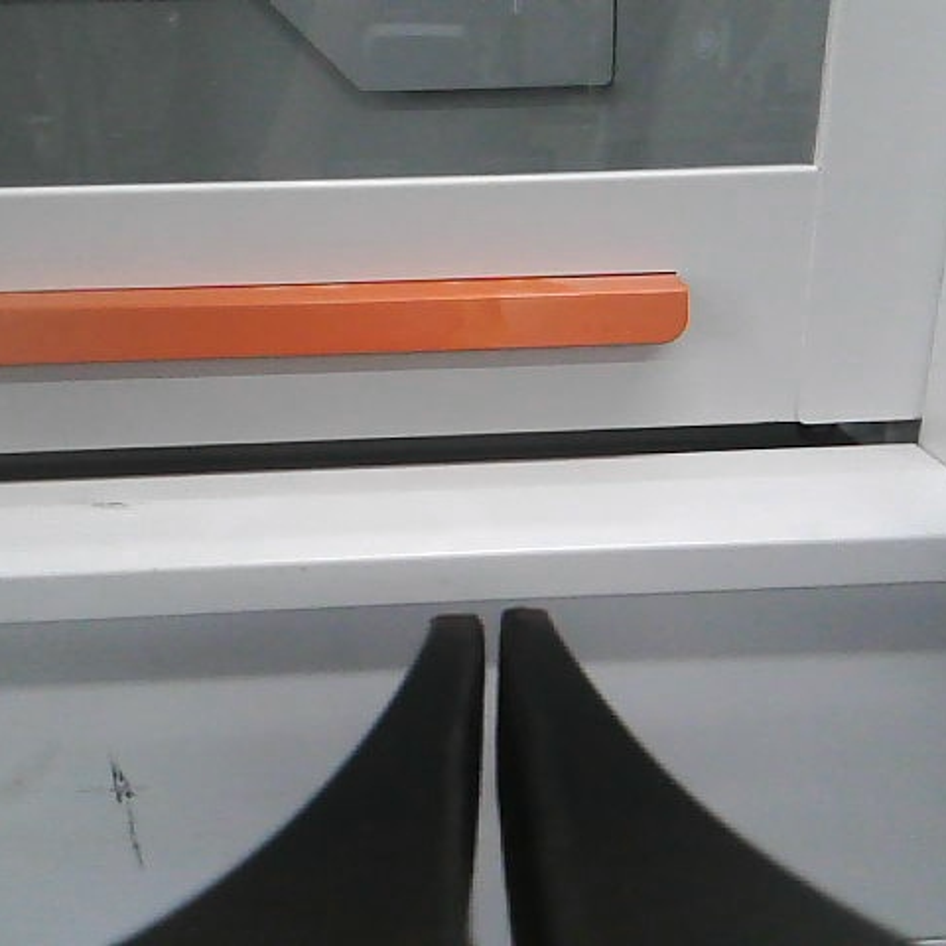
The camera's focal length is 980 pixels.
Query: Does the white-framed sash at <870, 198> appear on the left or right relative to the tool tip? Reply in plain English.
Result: Right.
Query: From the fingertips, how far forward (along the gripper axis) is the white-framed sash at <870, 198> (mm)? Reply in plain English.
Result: Still 268 mm.
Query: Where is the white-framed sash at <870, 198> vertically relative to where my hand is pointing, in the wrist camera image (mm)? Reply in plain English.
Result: It's 24 mm up.
